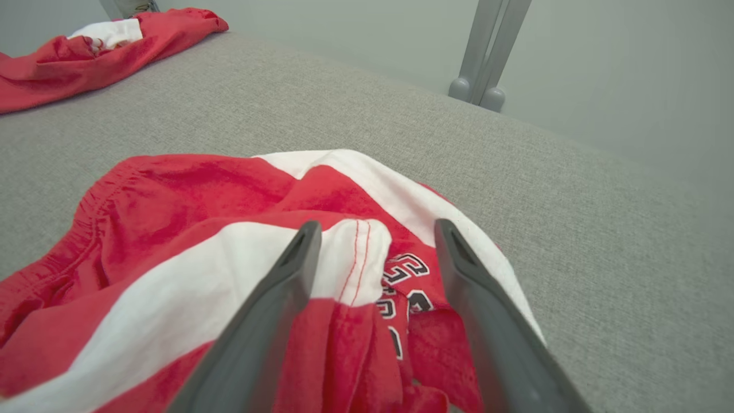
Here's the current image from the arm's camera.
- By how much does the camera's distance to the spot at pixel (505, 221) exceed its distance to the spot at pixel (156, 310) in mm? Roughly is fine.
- 98mm
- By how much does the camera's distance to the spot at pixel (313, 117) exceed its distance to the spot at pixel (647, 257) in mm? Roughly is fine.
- 74mm
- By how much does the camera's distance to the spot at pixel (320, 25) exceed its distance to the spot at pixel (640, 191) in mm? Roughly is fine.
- 400mm
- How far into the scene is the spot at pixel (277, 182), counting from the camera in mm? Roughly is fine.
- 178mm
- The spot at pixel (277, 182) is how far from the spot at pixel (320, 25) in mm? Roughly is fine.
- 594mm
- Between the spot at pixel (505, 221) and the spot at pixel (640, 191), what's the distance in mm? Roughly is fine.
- 134mm
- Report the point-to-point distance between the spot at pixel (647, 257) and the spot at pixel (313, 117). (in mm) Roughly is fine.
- 275mm
